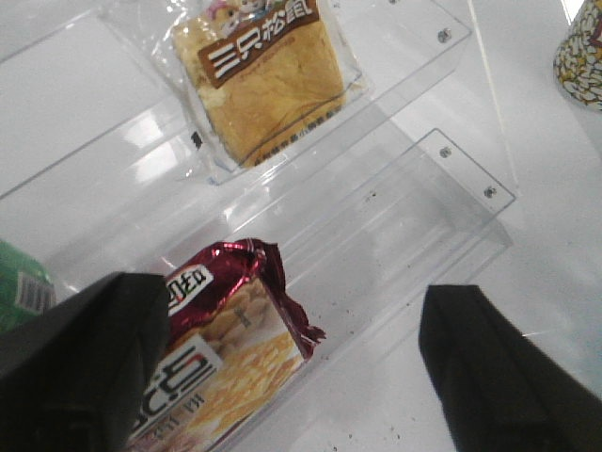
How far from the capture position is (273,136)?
24.3cm

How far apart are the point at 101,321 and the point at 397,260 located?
0.278 m

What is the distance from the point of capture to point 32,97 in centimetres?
41.1

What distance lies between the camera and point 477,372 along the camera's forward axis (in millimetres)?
79

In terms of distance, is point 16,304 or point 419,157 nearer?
point 16,304

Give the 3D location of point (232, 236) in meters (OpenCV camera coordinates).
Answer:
(-0.053, 0.024, 0.353)

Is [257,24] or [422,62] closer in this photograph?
[257,24]

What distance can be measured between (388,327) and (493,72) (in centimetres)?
25.0

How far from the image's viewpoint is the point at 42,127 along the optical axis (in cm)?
39.8

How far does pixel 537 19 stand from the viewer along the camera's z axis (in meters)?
0.441

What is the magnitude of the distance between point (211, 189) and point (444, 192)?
186 mm

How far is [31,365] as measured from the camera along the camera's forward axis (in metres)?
0.071

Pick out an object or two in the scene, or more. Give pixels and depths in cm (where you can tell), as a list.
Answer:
- clear acrylic shelf (424,56)
- maroon snack packet (227,349): 22.4 cm
- bread (269,85): 22.5 cm

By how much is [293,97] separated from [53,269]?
0.234m

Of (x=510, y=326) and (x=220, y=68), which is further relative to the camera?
(x=220, y=68)

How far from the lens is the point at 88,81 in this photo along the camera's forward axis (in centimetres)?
41.8

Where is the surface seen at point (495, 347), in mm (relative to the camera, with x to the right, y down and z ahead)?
(36, 26, 86)

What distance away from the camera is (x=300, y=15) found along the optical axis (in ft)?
0.703
